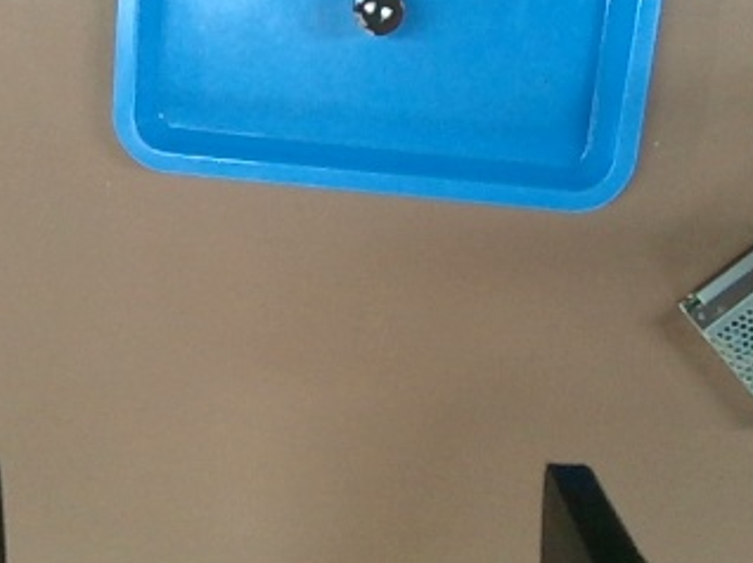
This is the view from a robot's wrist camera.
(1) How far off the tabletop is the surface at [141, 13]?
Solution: ~2.1 centimetres
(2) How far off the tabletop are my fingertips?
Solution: ~45.3 centimetres
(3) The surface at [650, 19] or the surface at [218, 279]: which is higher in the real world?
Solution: the surface at [650, 19]
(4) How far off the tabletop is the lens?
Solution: ~60.1 centimetres
